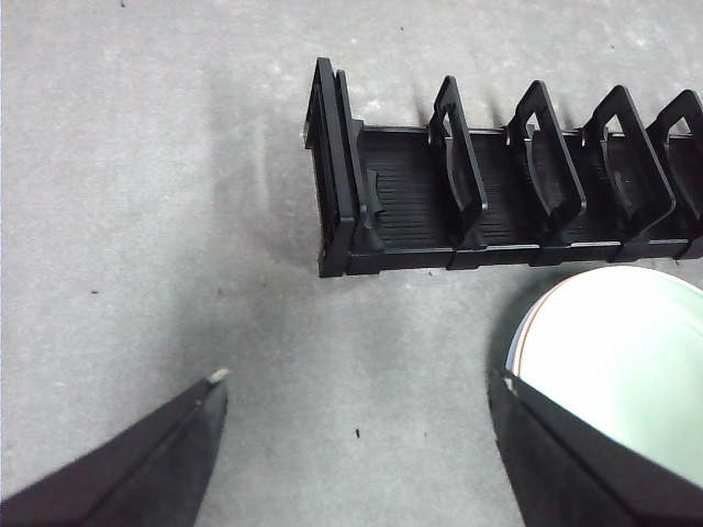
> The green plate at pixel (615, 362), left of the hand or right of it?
right
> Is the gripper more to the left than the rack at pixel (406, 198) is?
yes
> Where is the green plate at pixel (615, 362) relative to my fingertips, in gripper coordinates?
right 7.1 inches / down 4.7 inches / forward 8.1 inches
